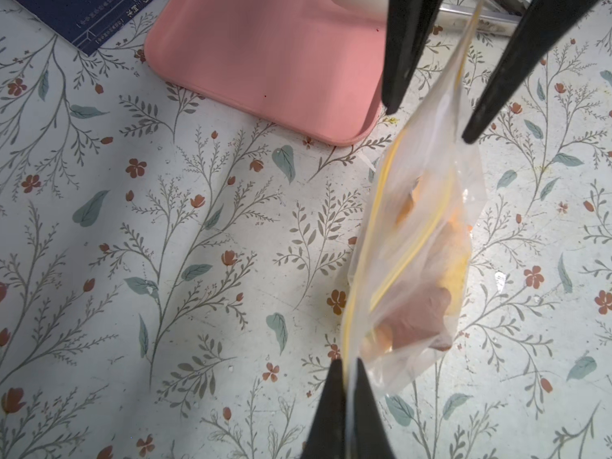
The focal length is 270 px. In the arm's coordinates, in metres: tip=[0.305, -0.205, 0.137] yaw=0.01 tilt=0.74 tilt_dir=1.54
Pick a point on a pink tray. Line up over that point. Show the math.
Pink tray: pixel (271, 58)
Spot straight below the gripper: (338, 331)
Error right in the picture ≈ -0.066 m
Error up in the picture ≈ 0.232 m
Picture right, in the arm's axes = (cos(yaw), sin(yaw)) = (cos(0.01), sin(0.01)) = (1.000, 0.010)
Picture up, in the arm's axes = (-sin(yaw), cos(yaw)) = (-0.010, 1.000)
Move = error right × picture right + error up × picture up = -0.066 × (1.000, 0.010) + 0.232 × (-0.010, 1.000) = (-0.068, 0.231) m
Target = tip + move = (0.305, -0.205) + (-0.068, 0.231) = (0.237, 0.026) m
Distance to move = √((-0.068)² + 0.231²) = 0.241 m
Lined up before the move (within 0.02 m)? 0.241 ≥ 0.02, so no
